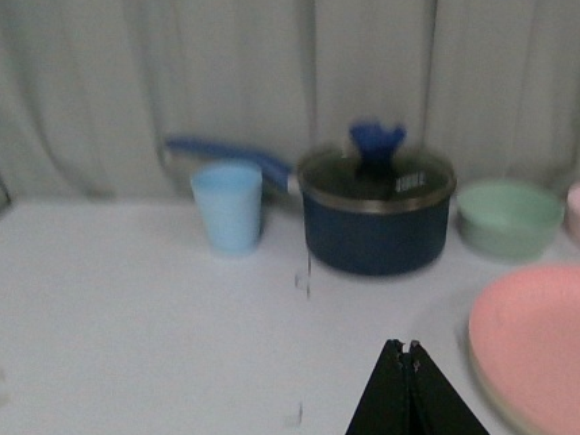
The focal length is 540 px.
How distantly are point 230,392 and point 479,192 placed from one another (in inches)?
15.16

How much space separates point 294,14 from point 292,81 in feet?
0.240

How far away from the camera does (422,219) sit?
20.56 inches

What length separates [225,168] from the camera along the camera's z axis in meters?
0.624

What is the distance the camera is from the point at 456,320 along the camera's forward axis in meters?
0.496

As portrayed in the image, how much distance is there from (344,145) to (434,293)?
0.697 ft

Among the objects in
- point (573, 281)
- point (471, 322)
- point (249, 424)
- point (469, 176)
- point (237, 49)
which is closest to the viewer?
point (249, 424)

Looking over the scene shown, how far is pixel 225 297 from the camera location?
1.802 ft

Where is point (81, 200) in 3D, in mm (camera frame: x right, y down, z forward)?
(-275, -22, 745)

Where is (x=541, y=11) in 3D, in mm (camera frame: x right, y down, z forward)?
(262, -216, 543)

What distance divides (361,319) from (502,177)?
0.284 metres

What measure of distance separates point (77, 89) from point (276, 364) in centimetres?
39.7

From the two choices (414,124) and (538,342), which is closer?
(538,342)

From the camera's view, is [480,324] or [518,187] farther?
[518,187]

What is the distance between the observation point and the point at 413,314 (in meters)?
0.509

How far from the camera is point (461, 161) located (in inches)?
25.49

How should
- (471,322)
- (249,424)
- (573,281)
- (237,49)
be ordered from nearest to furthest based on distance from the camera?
(249,424) < (471,322) < (573,281) < (237,49)

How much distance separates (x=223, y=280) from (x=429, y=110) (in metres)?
0.301

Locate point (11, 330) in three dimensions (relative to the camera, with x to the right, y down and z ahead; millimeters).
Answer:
(-261, 107, 530)

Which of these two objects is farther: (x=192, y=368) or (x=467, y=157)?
(x=467, y=157)

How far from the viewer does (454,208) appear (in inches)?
26.42

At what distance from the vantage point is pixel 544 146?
2.068 feet

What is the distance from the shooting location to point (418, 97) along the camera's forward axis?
2.001ft
